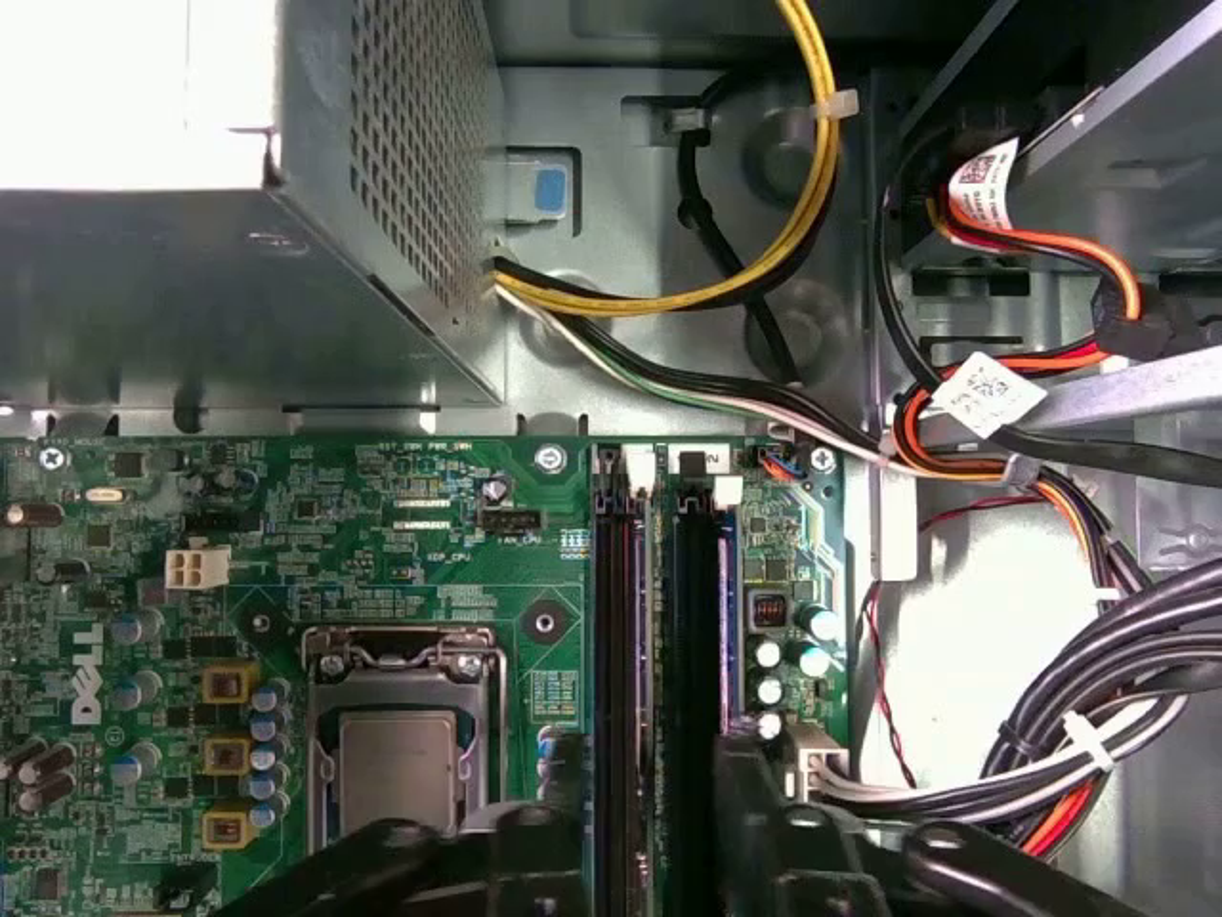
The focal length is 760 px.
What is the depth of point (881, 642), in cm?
21.4
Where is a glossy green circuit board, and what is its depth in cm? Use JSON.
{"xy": [155, 554], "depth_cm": 20.0}
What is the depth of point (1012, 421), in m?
0.132
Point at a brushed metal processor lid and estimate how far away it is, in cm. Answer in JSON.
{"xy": [403, 767], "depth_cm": 19.3}
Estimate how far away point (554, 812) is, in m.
0.104
